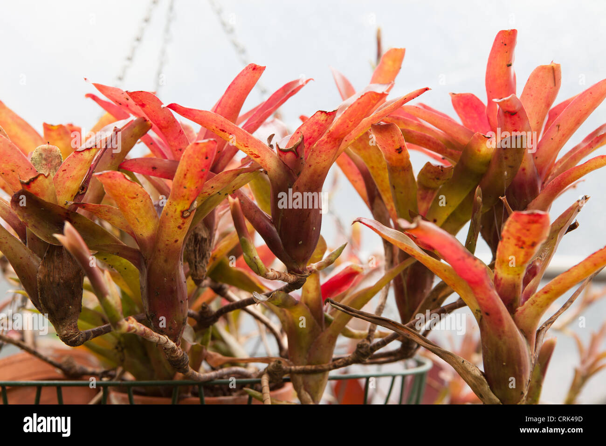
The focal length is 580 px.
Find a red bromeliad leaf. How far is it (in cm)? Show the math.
Pixel: (171, 243)
Endpoints: (159, 331), (197, 141)
Size in the image = √((197 - 159)² + (331 - 141)²) = 194 px
Real size ≈ 12.2 cm
Depth = focal length · real size / size in the image = 580 · 12.2 / 194 = 36.5 cm
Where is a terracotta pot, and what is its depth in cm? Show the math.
Pixel: (234, 399)
Endpoints: (109, 399), (292, 395)
Size in the image = √((292 - 109)² + (399 - 395)²) = 183 px
Real size ≈ 15.2 cm
Depth = focal length · real size / size in the image = 580 · 15.2 / 183 = 48.2 cm
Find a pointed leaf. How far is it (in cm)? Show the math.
Pixel: (424, 260)
Endpoints: (356, 219), (476, 302)
Size in the image = √((476 - 356)² + (302 - 219)²) = 146 px
Real size ≈ 8.9 cm
Depth = focal length · real size / size in the image = 580 · 8.9 / 146 = 35.4 cm
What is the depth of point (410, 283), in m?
0.455
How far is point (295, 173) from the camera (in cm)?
37.9
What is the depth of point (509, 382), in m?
0.356
